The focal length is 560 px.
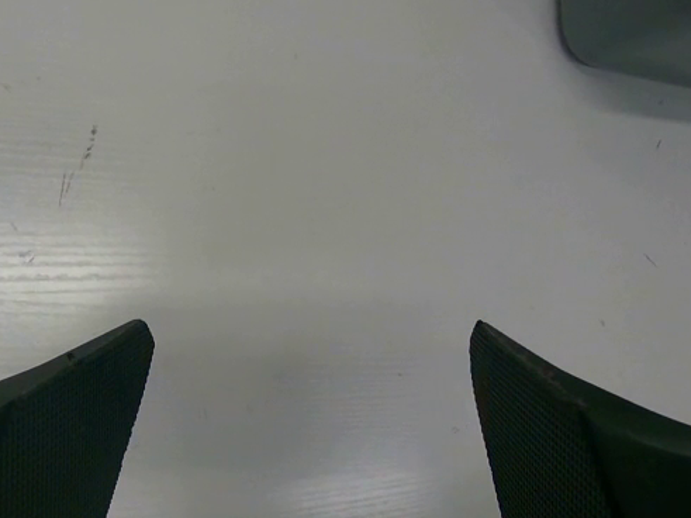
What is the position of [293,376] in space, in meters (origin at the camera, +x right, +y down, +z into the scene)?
(-0.031, 0.069, 0.324)

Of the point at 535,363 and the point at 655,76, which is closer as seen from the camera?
the point at 535,363

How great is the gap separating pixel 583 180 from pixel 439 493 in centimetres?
25.1

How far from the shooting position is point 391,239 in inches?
14.02

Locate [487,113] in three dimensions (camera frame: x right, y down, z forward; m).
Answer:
(0.100, -0.102, 0.393)

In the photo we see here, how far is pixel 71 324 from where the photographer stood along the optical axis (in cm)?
28.1

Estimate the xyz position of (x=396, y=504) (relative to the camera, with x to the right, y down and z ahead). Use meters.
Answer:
(0.032, 0.154, 0.343)

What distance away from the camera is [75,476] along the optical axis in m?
0.10

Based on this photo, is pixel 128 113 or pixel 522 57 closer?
pixel 128 113

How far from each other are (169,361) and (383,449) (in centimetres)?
14.2

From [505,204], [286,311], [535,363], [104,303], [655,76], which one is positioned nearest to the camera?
[535,363]

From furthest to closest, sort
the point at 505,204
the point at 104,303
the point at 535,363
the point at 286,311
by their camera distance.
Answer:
the point at 505,204
the point at 286,311
the point at 104,303
the point at 535,363

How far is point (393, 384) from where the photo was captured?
1.143 ft

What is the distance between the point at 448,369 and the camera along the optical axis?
36.5 centimetres

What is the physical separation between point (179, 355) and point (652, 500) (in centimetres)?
26.9

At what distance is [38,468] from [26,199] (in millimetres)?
228

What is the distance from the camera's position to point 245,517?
307 millimetres

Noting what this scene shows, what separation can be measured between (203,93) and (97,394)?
24.1 cm

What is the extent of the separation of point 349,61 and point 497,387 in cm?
28.1

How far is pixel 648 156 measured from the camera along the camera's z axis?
1.481 feet

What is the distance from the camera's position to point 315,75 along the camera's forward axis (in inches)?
13.59

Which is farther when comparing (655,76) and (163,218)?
(655,76)

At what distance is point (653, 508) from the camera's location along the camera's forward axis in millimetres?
64
